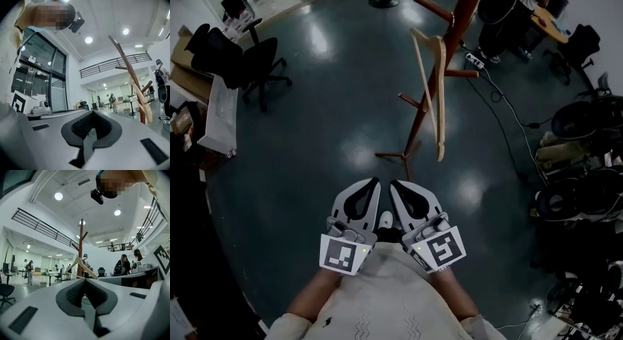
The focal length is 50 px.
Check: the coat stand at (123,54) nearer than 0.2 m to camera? nope
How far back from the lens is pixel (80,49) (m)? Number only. 4.15
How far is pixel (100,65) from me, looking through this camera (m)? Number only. 3.89
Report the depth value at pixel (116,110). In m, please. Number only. 3.42
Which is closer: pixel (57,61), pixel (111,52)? pixel (57,61)
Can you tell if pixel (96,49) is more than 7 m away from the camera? nope
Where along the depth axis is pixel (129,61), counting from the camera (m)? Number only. 2.82
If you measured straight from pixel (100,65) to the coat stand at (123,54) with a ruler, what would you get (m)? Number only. 4.03
